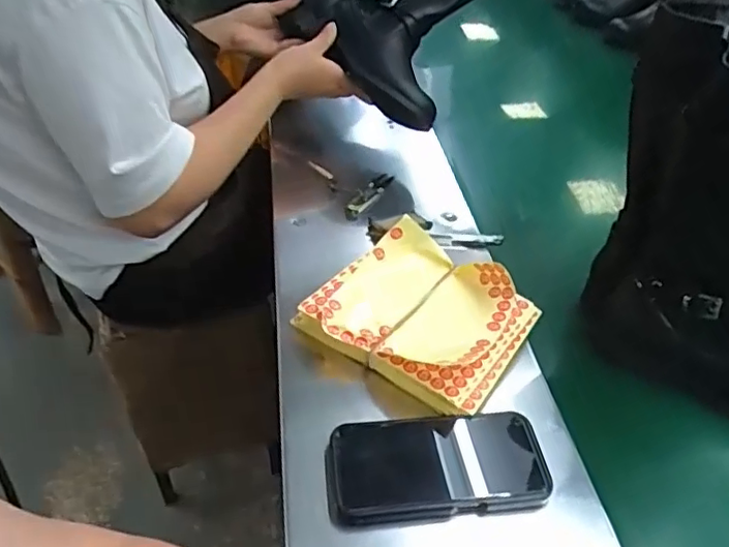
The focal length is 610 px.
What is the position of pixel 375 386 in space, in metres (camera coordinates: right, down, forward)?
(0.011, 0.103, 0.555)

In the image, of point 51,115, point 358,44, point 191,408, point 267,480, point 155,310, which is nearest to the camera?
point 51,115

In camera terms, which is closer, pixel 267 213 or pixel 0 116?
pixel 0 116

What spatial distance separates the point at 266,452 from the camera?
1.229 m

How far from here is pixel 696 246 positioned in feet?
1.628

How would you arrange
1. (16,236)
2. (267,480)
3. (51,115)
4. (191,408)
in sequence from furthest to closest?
(16,236) > (267,480) > (191,408) > (51,115)

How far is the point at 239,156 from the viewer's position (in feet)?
2.442

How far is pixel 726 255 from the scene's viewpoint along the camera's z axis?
487 millimetres

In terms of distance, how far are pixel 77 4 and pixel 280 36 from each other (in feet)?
1.424

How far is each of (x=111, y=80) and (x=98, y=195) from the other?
0.132m

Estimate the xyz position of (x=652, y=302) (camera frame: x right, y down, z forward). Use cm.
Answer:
(26.6, 2.7, 54.9)

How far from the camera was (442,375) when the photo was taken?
0.525 meters

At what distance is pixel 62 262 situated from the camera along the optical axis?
76.4 centimetres

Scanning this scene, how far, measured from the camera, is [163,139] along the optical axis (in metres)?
0.630

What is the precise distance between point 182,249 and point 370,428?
1.540 feet

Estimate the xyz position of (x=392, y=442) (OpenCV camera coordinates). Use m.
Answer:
(0.022, 0.134, 0.484)

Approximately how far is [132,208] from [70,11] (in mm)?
196

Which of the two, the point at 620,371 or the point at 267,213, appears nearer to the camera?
the point at 620,371

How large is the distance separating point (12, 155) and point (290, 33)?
44.2cm

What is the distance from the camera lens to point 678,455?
1.958 feet

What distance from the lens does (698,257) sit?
1.637ft

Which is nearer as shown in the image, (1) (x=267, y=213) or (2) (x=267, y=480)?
(1) (x=267, y=213)

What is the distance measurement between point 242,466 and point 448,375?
32.97 inches
